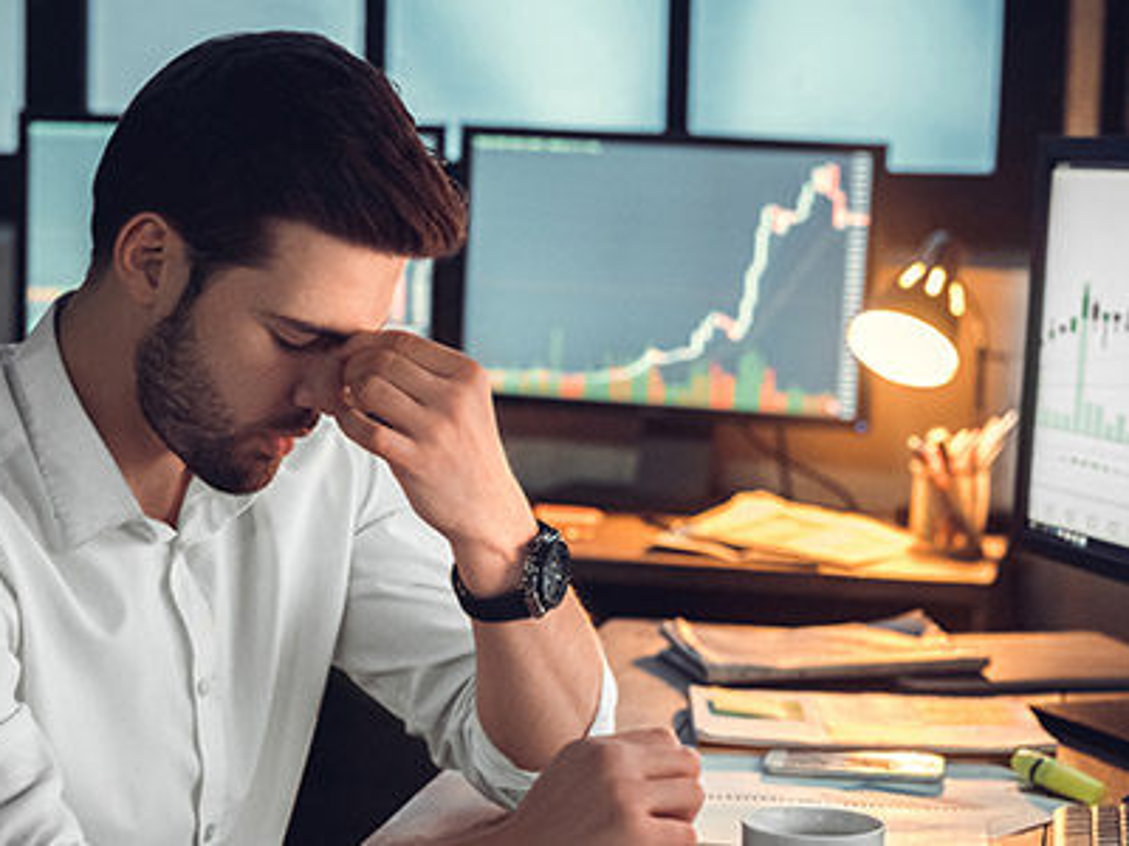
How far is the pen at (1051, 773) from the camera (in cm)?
135.5
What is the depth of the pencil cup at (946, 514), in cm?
232.2
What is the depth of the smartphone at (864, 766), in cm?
138.6
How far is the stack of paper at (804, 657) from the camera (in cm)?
170.9
